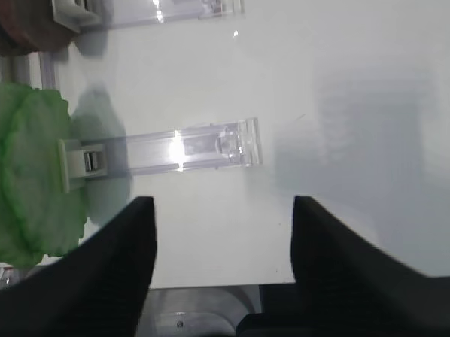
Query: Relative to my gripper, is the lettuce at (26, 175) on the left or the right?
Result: Left, judging by the image.
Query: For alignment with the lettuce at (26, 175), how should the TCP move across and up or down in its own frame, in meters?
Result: The gripper should go 0.115 metres left and 0.023 metres down.
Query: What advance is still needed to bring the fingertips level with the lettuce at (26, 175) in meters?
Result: 0.098 metres.
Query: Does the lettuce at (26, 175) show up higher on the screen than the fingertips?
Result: Yes.
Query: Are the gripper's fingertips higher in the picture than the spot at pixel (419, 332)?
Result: Yes.
